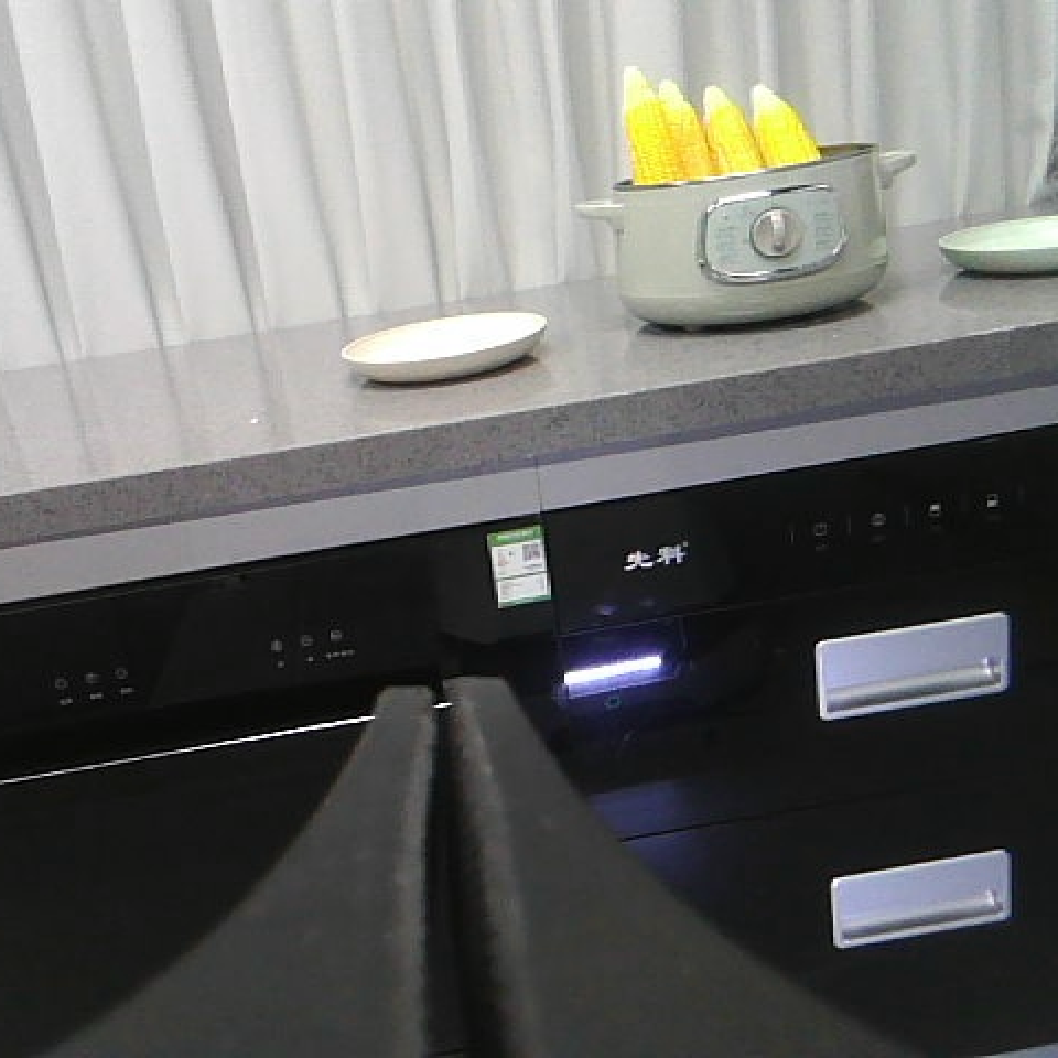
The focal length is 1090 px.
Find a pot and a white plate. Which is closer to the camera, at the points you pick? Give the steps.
Pot: at (774, 243), depth ≈ 91.7 cm
White plate: at (975, 252), depth ≈ 102.7 cm
Comparison: 91.7 < 102.7
Answer: pot
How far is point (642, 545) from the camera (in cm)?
89.6
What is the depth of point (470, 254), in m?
1.440
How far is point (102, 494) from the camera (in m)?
0.848
